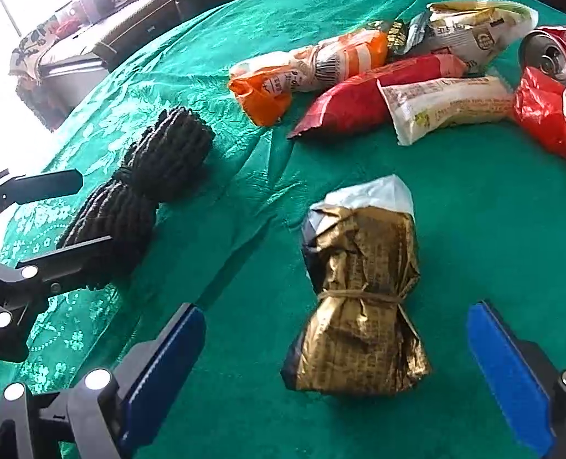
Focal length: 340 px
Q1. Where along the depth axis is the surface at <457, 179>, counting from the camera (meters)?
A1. Around 0.161 meters.

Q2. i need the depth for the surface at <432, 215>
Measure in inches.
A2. 6.1 inches from the camera.

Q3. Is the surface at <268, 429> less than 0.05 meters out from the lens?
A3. No.

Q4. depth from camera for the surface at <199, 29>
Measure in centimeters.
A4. About 36.2 centimeters from the camera.

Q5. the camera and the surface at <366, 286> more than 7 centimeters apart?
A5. Yes.

